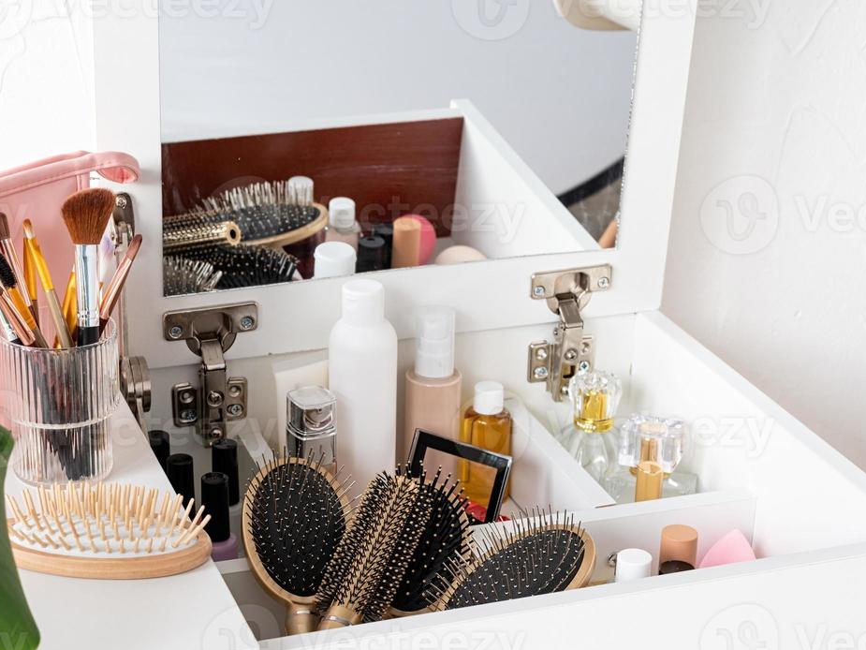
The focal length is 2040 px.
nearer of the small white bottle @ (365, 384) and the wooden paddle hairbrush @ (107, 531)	The wooden paddle hairbrush
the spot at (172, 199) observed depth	1.43 metres
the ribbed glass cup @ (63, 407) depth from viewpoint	1.29 metres
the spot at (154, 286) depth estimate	1.44 metres
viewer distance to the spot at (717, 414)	1.48 metres
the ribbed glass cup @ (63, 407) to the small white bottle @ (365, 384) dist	0.25 metres
